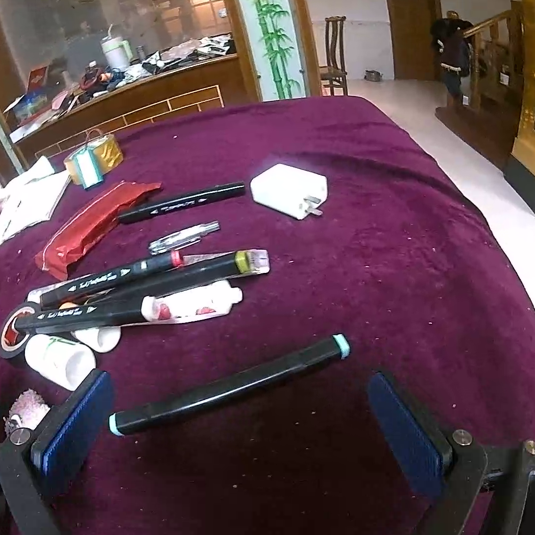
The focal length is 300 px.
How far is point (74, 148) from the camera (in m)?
0.64
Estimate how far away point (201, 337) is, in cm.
20.2
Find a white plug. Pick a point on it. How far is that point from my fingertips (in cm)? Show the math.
Where the fingertips would meet: pixel (240, 369), depth ≈ 12.9 cm
White plug: pixel (288, 190), depth ≈ 26.0 cm
Ahead = object depth - fingertip depth = 26.0 - 12.9 = 13.1 cm
Right of the fingertips ≈ 4.4 cm
Down from the fingertips ≈ -12.3 cm
Distance = sqrt(ahead^2 + right^2 + down^2) = sqrt(13.1^2 + 4.4^2 + (-12.3)^2) = 18.5 cm
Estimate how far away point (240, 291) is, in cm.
20.3
